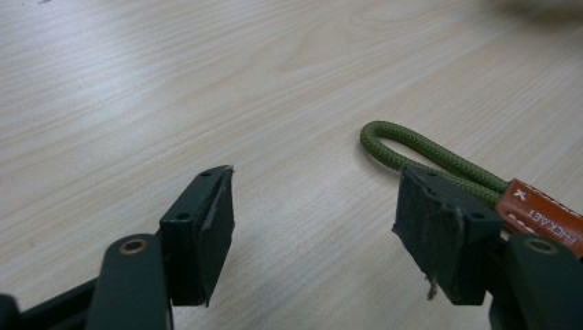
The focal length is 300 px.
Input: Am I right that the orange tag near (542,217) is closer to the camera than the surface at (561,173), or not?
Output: Yes.
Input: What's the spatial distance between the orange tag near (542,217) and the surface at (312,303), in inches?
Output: Roughly 4.0 inches in a straight line.
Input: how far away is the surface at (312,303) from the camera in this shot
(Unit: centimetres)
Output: 10.9 centimetres, roughly.
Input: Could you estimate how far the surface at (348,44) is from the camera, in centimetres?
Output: Approximately 20.0 centimetres.
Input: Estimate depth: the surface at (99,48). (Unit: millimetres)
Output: That's 180 millimetres.
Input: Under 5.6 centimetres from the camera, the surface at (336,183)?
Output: No.
